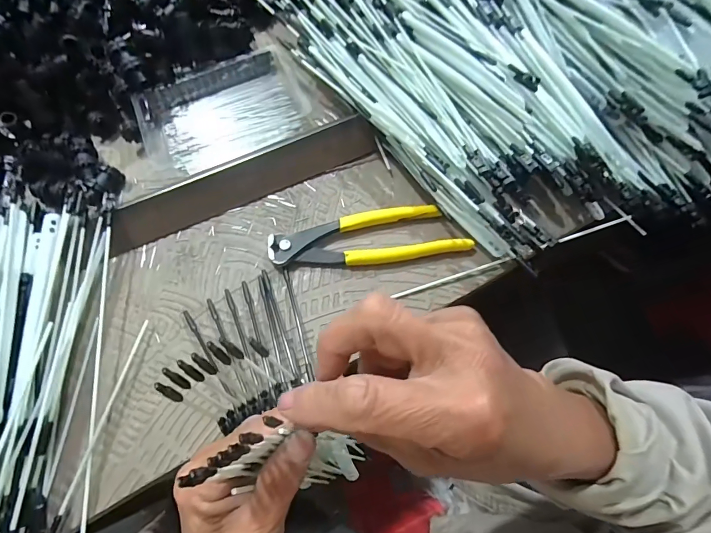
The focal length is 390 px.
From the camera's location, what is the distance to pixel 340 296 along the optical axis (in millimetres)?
321

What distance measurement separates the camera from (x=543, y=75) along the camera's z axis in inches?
12.96

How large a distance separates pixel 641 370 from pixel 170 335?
1243 mm

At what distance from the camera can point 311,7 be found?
393 mm

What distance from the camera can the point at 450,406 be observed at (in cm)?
13.5

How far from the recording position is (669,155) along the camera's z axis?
1.070ft

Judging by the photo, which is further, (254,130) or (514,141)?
(254,130)

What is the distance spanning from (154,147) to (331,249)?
8.23 inches

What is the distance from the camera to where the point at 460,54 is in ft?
1.123

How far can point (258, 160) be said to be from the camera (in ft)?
1.136

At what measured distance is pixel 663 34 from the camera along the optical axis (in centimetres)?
30.3

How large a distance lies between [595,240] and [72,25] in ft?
3.863

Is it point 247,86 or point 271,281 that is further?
point 247,86

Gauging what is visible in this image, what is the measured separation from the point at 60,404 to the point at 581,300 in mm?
1271

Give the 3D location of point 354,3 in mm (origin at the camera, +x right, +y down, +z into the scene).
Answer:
(-1, -258, 379)

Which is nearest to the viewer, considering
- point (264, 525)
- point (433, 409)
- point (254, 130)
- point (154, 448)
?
point (433, 409)

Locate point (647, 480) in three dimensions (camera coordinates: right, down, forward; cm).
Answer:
(16.2, 11.9, 21.4)

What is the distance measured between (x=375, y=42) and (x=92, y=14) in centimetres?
25.6

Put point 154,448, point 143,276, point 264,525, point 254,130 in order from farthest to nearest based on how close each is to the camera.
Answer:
point 254,130 → point 143,276 → point 154,448 → point 264,525

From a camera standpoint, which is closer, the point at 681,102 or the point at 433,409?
the point at 433,409

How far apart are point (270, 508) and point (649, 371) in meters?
1.227

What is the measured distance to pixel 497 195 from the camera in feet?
1.020

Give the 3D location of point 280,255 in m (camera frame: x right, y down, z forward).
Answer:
(-0.062, -0.010, 0.322)
